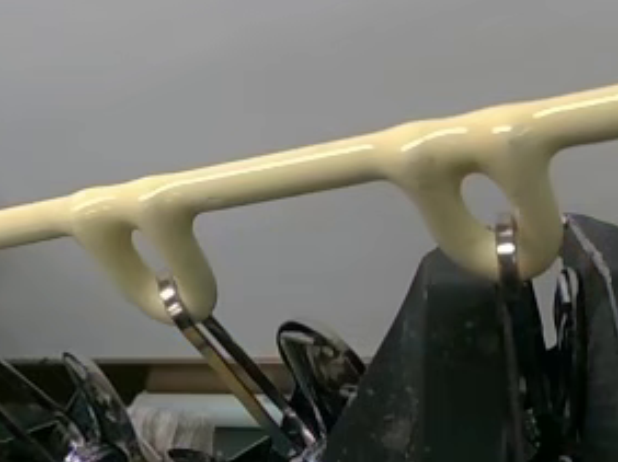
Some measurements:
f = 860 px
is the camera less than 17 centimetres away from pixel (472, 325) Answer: yes
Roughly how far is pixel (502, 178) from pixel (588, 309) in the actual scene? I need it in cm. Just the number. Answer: 1.5
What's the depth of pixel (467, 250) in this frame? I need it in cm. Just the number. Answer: 8.3
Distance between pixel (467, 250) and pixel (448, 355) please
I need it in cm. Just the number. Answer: 1.4
